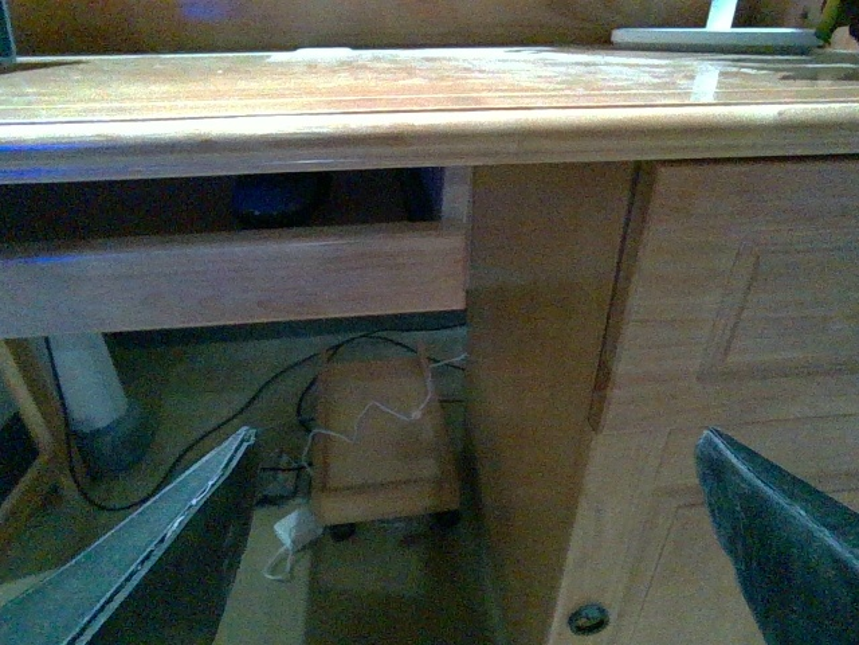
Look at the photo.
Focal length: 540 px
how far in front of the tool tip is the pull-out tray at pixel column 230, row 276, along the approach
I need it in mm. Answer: ~189 millimetres
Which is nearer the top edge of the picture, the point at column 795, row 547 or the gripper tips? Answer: the gripper tips
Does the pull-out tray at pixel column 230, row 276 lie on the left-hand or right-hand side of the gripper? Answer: left
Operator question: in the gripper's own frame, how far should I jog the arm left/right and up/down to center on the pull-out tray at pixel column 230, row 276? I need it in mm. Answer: left: 117 millimetres, then down: 50 millimetres
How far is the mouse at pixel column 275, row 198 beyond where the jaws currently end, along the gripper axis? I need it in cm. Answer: ~21.6 centimetres
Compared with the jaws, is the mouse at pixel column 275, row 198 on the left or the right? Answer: left
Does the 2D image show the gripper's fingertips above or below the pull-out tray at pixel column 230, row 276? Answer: below
